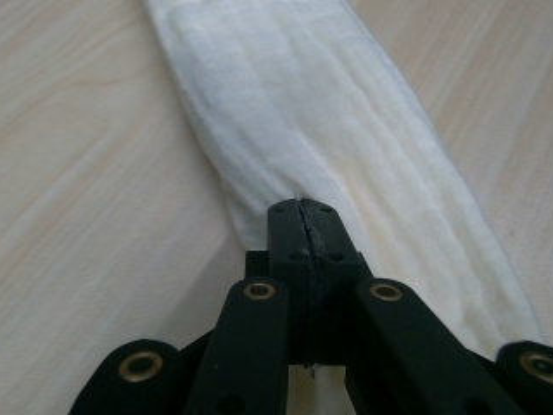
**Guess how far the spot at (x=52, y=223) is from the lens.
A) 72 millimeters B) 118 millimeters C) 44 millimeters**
B) 118 millimeters

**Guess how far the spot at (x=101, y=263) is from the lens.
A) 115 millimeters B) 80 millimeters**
A) 115 millimeters

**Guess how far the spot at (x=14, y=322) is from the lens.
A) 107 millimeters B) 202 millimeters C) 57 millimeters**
A) 107 millimeters

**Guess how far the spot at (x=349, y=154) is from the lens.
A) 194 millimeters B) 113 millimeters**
B) 113 millimeters

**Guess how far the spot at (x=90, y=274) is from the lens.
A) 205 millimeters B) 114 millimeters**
B) 114 millimeters

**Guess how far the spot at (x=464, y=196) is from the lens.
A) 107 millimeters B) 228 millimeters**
A) 107 millimeters

